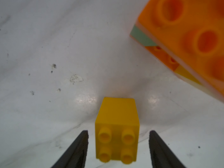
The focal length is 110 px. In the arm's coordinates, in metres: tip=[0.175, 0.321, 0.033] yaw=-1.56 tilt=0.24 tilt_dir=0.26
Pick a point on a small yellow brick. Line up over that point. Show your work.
Small yellow brick: pixel (117, 130)
Where the gripper would land: (119, 138)
Gap right in the image ≈ 0.000 m
Gap up in the image ≈ 0.022 m
Image right, in the arm's axes = (cos(yaw), sin(yaw)) = (cos(-1.56), sin(-1.56)) = (0.011, -1.000)
Image up, in the arm's axes = (-sin(yaw), cos(yaw)) = (1.000, 0.011)
Move = gap right × image right + gap up × image up = 0.000 × (0.011, -1.000) + 0.022 × (1.000, 0.011) = (0.022, 0.000) m
Goal = tip + move = (0.175, 0.321) + (0.022, 0.000) = (0.197, 0.321) m
Distance to move = √(0.022² + 0.000²) = 0.022 m
Lined up to begin with (within 0.02 m)? 0.022 ≥ 0.02, so no
